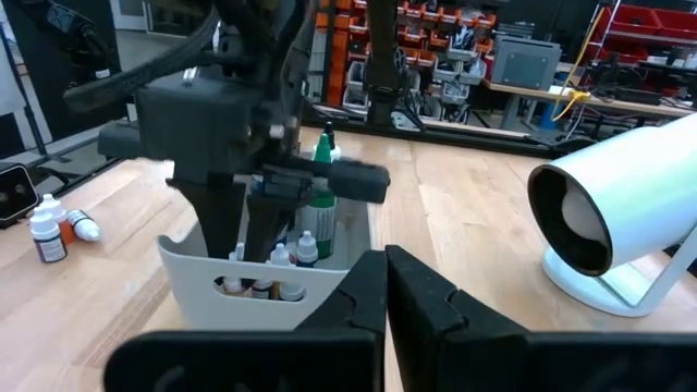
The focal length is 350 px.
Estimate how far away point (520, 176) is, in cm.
60.6
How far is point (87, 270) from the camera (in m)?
0.298
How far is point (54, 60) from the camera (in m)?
2.219
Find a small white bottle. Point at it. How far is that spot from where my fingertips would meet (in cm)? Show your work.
Where the fingertips would meet: pixel (385, 257), depth ~ 10.9 cm
Small white bottle: pixel (45, 228), depth ~ 28.9 cm
Ahead = object depth - fingertip depth = 28.9 - 10.9 = 18.0 cm
Right of the fingertips ~ -26.3 cm
Down from the fingertips ~ 0.7 cm
Total distance = sqrt(ahead**2 + right**2 + down**2) = sqrt(18.0**2 + (-26.3)**2 + 0.7**2) = 31.9 cm
